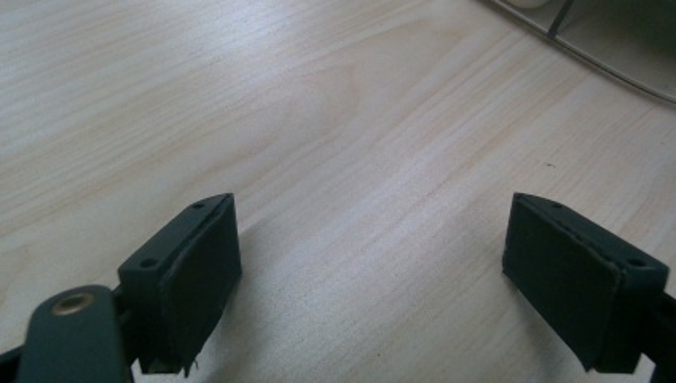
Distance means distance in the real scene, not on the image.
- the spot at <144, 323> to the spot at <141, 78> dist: 11.5 centimeters
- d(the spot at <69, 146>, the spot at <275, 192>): 7.9 centimeters
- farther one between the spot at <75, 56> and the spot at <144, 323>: The spot at <75, 56>
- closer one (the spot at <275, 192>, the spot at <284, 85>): The spot at <275, 192>
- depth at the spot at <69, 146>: 12.5 centimeters
